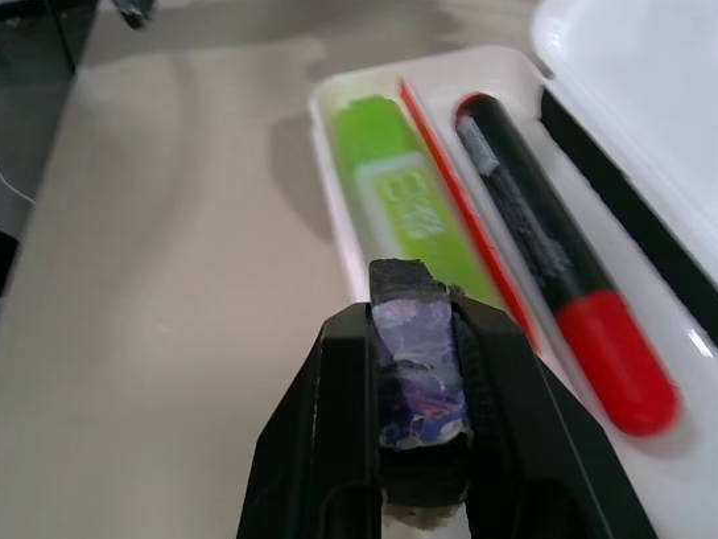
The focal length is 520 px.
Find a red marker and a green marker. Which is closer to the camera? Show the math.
Red marker: at (613, 352), depth ≈ 12.7 cm
Green marker: at (383, 160), depth ≈ 17.2 cm
Compare the depths: 12.7 < 17.2
Closer to the camera: red marker
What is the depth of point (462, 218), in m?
0.16
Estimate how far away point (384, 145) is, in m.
0.17
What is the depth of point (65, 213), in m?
0.21
